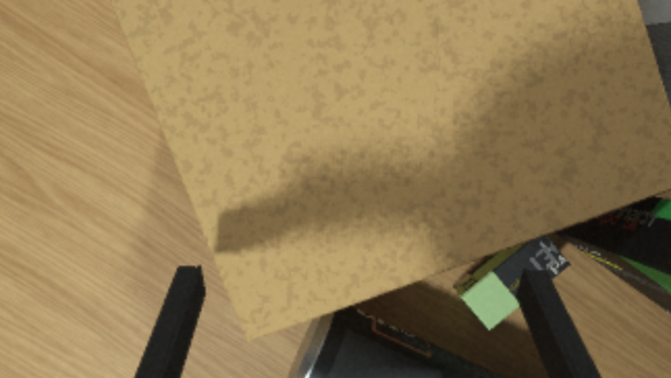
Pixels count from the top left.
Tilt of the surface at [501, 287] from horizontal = 0 deg
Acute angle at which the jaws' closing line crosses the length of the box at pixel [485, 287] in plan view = 42 deg
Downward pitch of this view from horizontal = 85 deg
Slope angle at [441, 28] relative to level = 0 deg
